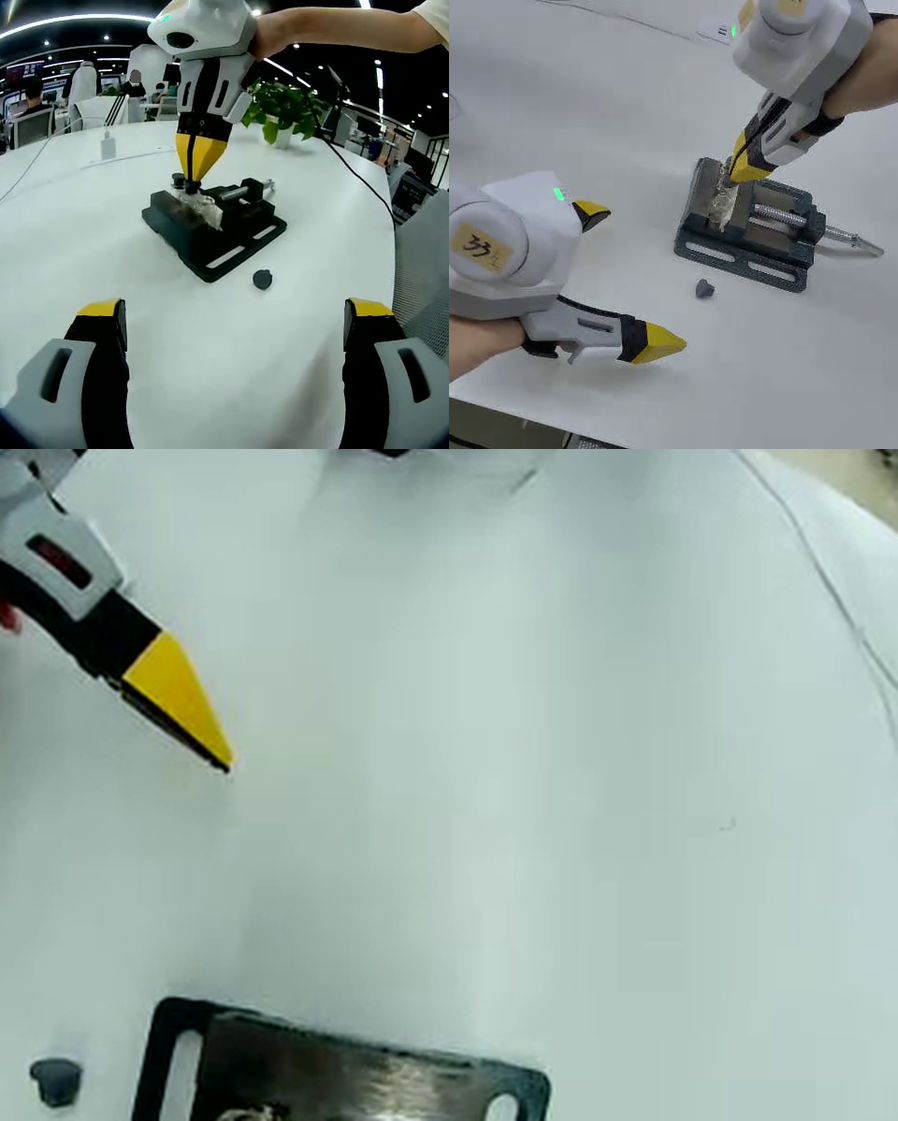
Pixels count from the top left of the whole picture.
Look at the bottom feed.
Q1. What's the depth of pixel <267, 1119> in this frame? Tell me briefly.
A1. Estimated at 121 millimeters.

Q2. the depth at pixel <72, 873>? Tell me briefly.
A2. 185 millimeters or so.

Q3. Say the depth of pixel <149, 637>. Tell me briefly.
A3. I'd say 157 millimeters.

